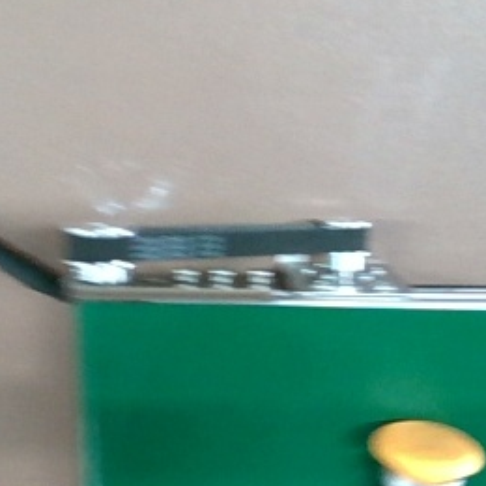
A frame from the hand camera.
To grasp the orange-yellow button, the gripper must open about 24 mm.
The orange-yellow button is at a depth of 283 mm.
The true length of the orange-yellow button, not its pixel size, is 45 mm.
